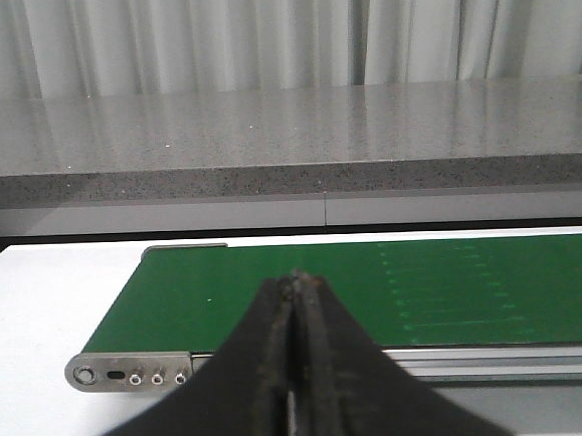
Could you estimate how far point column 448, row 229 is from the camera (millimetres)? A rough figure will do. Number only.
633
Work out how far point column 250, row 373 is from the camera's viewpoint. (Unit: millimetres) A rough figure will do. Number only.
76
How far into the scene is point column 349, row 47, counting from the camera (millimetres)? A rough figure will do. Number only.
1146
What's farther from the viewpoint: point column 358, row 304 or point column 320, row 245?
point column 320, row 245
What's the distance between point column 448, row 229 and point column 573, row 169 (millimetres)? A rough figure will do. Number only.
157
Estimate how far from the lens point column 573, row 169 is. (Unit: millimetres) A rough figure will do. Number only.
584
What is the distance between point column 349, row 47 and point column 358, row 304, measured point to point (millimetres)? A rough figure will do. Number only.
916
